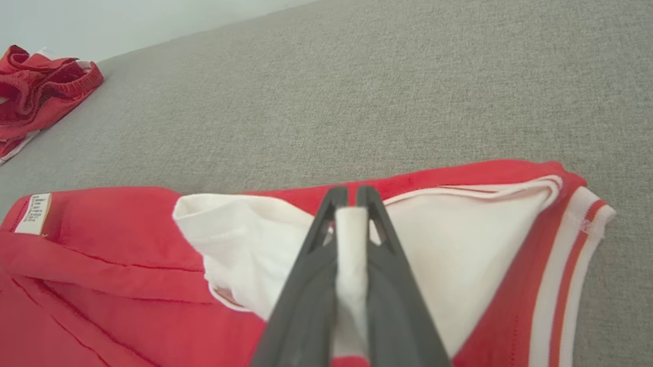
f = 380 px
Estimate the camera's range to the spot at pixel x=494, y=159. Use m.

0.174 meters

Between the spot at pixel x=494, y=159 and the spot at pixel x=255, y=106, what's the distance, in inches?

7.3 inches

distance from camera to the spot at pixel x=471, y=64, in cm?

21.8 centimeters

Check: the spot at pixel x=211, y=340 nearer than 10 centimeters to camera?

no

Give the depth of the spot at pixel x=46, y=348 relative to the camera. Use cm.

24.0 centimeters

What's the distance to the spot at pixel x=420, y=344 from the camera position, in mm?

59 millimeters

